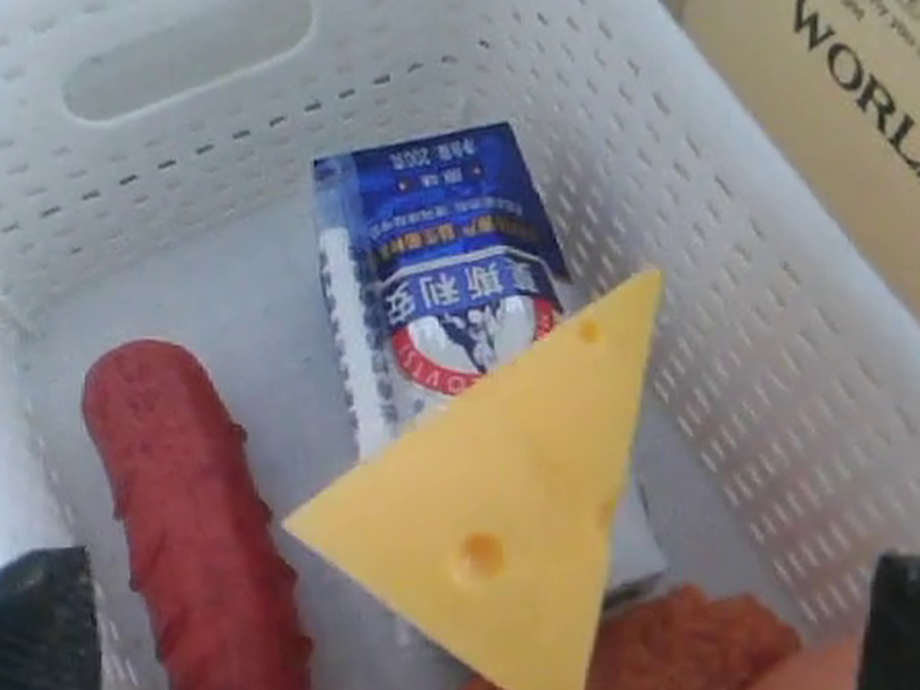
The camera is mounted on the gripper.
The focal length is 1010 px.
Need the left-right offset of the basket at x=73, y=135 wrt the fingertips. Answer in mm. Left 85 millimeters.
What's the along-axis gap between the gripper tips and the basket at x=73, y=135 in mm? Around 111 millimeters.
gripper cam: up or down to line up with the basket at x=73, y=135? Up.
